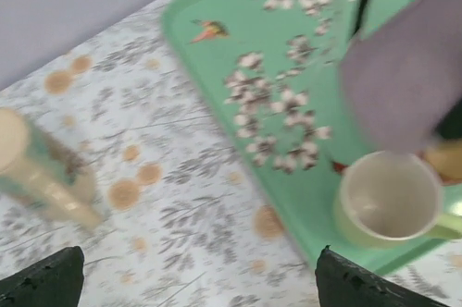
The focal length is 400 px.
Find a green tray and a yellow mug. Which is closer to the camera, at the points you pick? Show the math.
Green tray: at (239, 42), depth: about 52.7 cm
Yellow mug: at (389, 213), depth: about 42.6 cm
Comparison: 42.6 < 52.7
Closer: yellow mug
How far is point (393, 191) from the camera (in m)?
0.41
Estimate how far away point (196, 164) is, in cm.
49.2
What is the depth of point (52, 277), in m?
0.12
